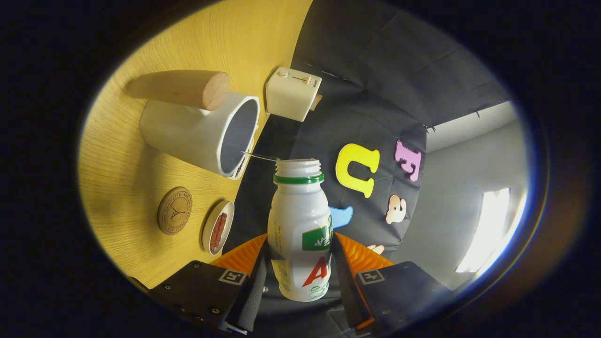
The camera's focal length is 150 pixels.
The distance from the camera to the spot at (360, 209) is 920 mm.
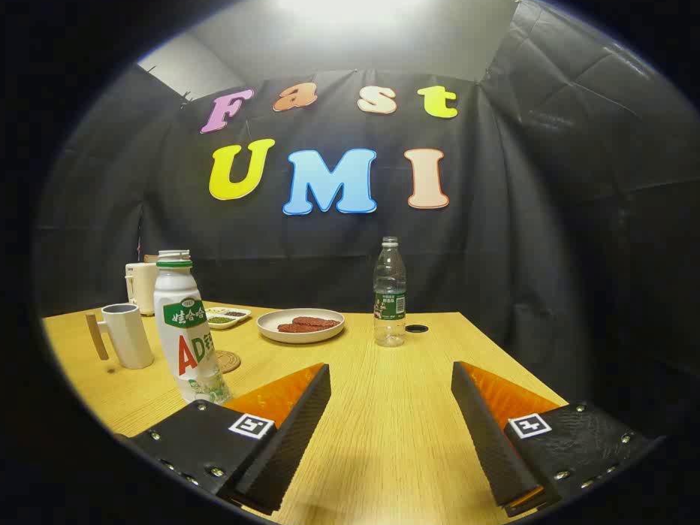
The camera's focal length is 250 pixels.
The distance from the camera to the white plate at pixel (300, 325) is 529 mm.
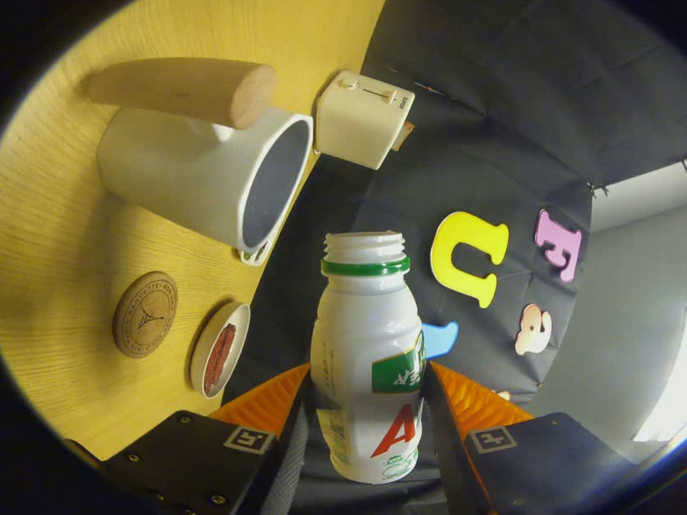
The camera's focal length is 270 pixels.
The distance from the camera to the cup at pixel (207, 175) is 105 mm.
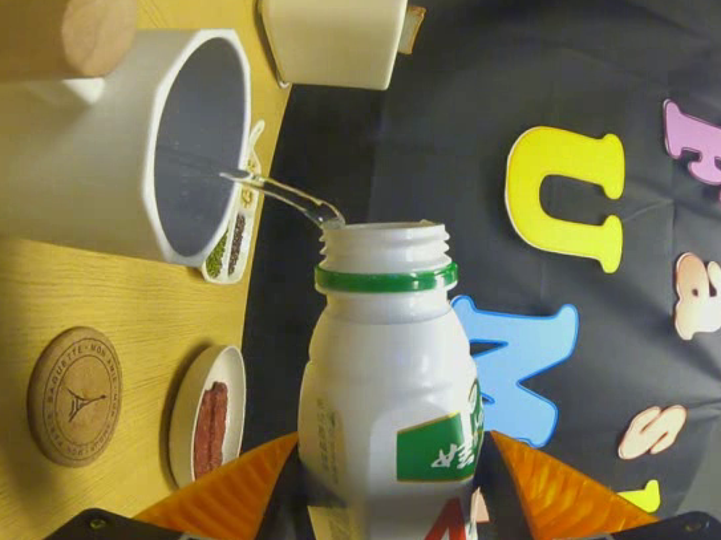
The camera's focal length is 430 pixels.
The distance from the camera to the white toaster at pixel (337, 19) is 503 mm.
